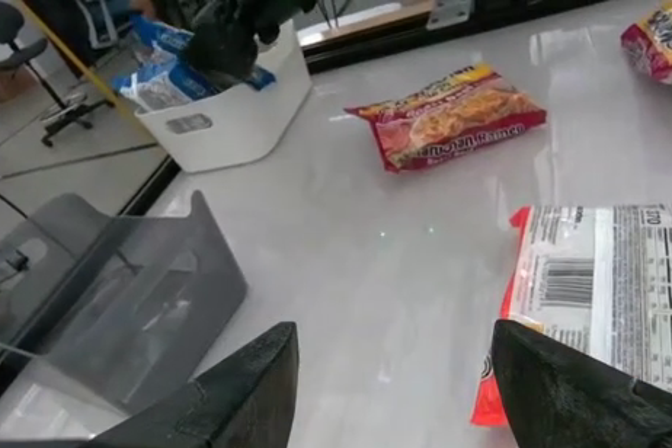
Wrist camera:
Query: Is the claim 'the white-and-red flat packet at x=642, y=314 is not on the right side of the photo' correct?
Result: no
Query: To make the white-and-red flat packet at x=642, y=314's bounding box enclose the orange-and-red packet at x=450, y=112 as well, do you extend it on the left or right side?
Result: left
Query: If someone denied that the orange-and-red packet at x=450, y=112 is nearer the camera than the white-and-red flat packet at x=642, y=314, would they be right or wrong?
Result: right
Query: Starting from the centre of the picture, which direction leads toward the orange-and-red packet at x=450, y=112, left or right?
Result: right
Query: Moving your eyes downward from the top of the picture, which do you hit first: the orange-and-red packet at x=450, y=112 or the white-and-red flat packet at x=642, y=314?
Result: the orange-and-red packet
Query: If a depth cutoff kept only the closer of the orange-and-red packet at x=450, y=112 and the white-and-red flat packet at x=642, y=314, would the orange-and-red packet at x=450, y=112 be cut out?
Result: yes
